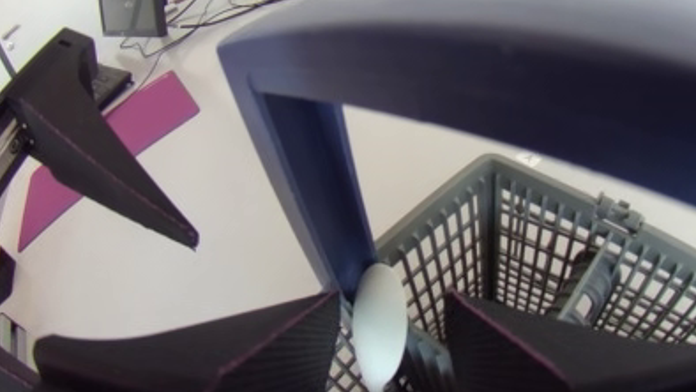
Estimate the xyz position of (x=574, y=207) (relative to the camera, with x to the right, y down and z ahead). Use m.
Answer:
(0.084, 0.004, 0.133)

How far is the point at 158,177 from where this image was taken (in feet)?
1.42

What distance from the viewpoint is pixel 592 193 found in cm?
26.2

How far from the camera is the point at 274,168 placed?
0.09 meters

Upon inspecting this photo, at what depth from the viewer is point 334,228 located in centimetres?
10.2

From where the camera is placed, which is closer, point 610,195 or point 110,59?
point 610,195

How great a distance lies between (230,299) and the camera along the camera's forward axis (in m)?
0.29

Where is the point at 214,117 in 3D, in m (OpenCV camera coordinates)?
(-0.173, -0.100, 0.491)

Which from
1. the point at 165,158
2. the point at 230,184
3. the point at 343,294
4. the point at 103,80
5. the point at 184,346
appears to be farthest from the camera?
the point at 103,80

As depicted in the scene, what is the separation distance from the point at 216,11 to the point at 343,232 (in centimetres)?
99.8

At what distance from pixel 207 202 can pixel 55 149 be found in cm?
27.4

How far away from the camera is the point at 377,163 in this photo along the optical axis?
13.67 inches

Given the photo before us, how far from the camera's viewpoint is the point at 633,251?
4.69 inches

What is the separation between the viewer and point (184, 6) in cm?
110.8

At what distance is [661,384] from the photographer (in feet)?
0.14

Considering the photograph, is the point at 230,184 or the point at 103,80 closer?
the point at 230,184

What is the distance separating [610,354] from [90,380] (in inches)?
3.45

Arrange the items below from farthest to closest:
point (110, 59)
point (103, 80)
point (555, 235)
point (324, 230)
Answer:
point (110, 59) → point (103, 80) → point (555, 235) → point (324, 230)

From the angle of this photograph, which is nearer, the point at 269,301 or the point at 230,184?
the point at 269,301

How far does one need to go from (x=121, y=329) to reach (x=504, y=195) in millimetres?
317

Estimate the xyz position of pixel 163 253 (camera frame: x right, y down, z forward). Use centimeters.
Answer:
(-17.1, 5.2, 34.1)

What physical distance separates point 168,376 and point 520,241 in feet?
0.50

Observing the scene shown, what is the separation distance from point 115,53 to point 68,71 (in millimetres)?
1133
